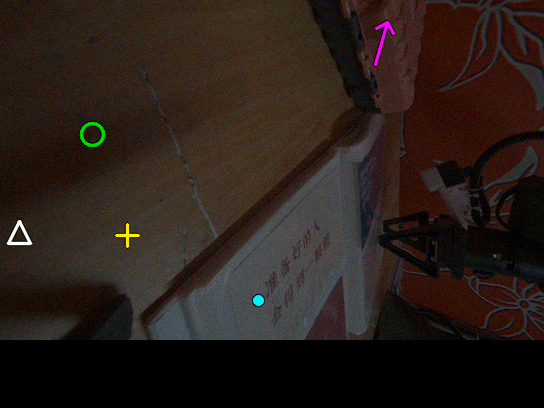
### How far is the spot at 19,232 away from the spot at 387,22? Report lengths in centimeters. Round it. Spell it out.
Twenty-two centimetres

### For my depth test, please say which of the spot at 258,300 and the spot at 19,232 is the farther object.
The spot at 258,300

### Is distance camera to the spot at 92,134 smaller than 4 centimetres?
No

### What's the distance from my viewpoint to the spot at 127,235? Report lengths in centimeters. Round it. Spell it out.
Nine centimetres

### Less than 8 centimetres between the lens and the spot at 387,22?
No

